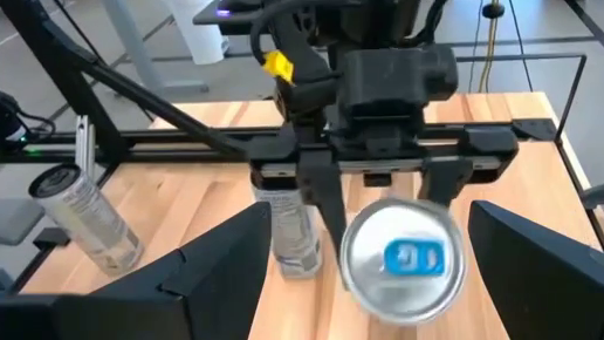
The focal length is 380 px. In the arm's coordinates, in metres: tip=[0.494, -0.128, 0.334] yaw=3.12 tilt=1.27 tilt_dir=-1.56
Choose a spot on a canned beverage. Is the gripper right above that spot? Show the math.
Canned beverage: pixel (403, 263)
Where the gripper would land: (382, 323)
Offset right in the image ≈ 0.010 m
Offset up in the image ≈ 0.018 m
Image right, in the arm's axes = (cos(yaw), sin(yaw)) = (cos(3.12), sin(3.12)) = (-1.000, 0.022)
Image up, in the arm's axes = (-sin(yaw), cos(yaw)) = (-0.022, -1.000)
Move = offset right · image right + offset up · image up = 0.010 · (-1.000, 0.022) + 0.018 · (-0.022, -1.000) = (-0.010, -0.018) m
Goal = tip + move = (0.494, -0.128) + (-0.010, -0.018) = (0.484, -0.146) m
Length of the move = √((-0.010)² + (-0.018)²) = 0.021 m
Lined up (within 0.02 m)? 0.021 ≥ 0.02, so no
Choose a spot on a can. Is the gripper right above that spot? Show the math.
Can: pixel (296, 242)
Where the gripper would land: (382, 323)
Offset right in the image ≈ -0.084 m
Offset up in the image ≈ 0.193 m
Image right, in the arm's axes = (cos(yaw), sin(yaw)) = (cos(3.12), sin(3.12)) = (-1.000, 0.022)
Image up, in the arm's axes = (-sin(yaw), cos(yaw)) = (-0.022, -1.000)
Move = offset right · image right + offset up · image up = -0.084 · (-1.000, 0.022) + 0.193 · (-0.022, -1.000) = (0.080, -0.195) m
Goal = tip + move = (0.494, -0.128) + (0.080, -0.195) = (0.574, -0.323) m
Length of the move = √(0.080² + (-0.195)²) = 0.211 m
Lined up (within 0.02 m)? 0.211 ≥ 0.02, so no
